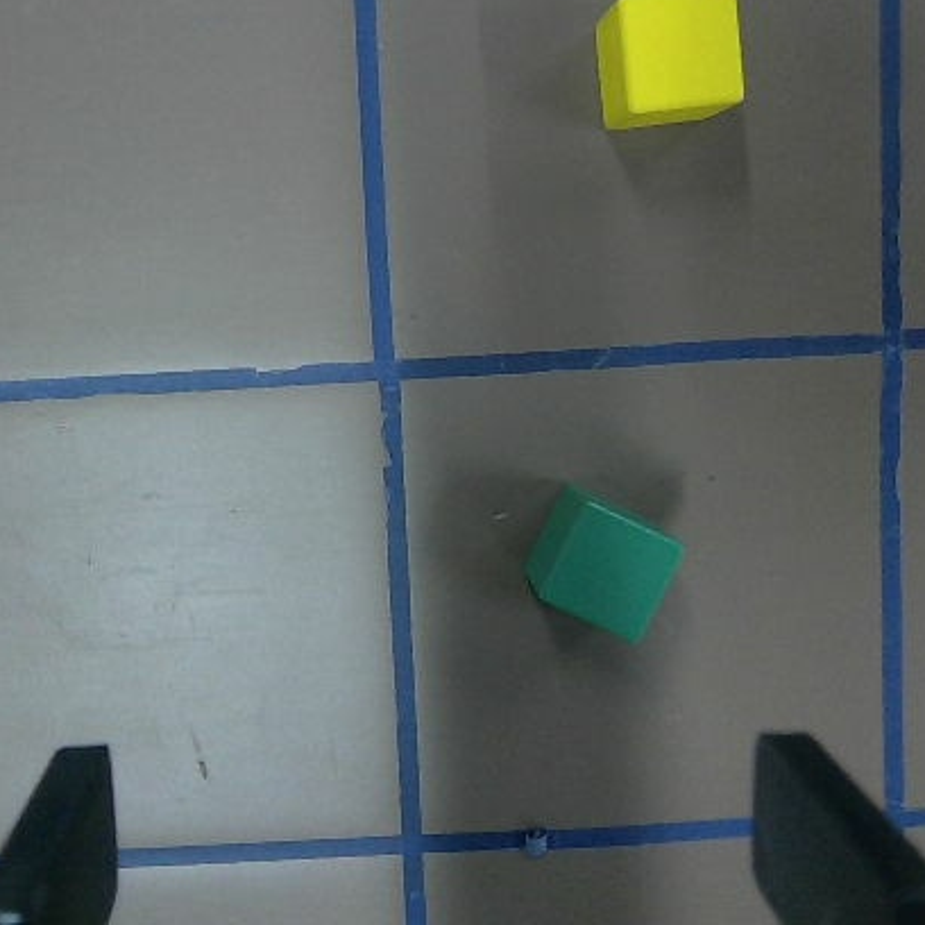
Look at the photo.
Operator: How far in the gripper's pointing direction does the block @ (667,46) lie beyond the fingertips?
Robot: About 11.9in along the axis.
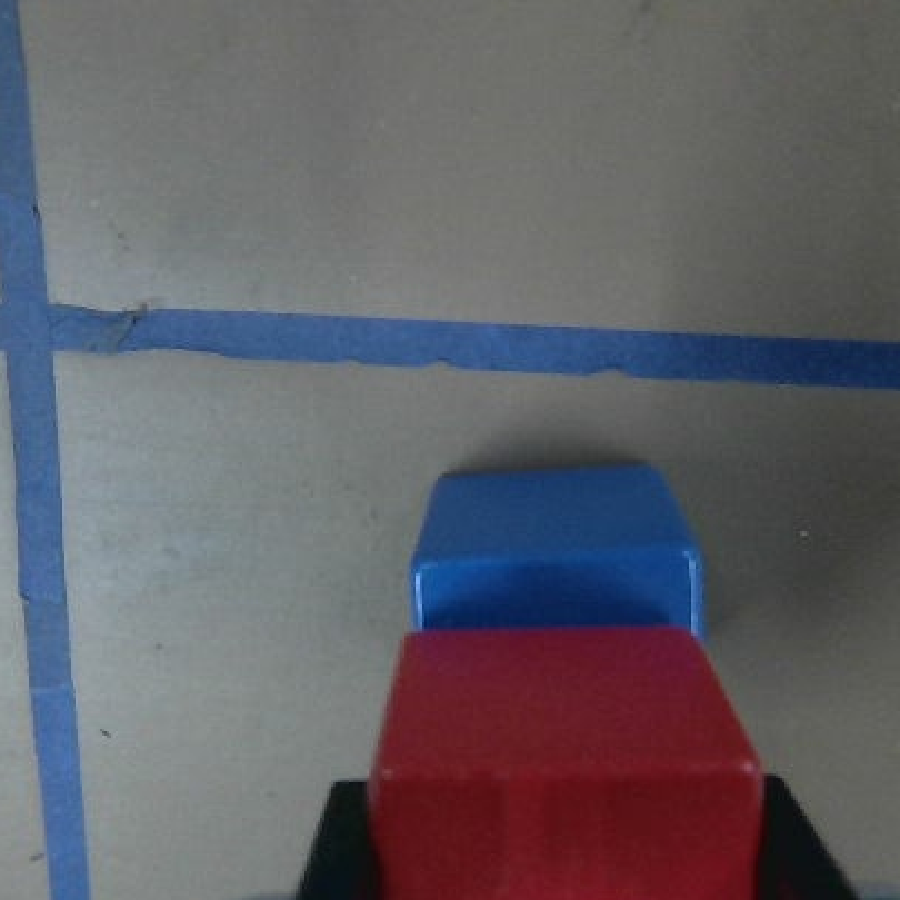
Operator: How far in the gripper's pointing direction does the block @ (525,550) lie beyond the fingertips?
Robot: About 0.9in along the axis.
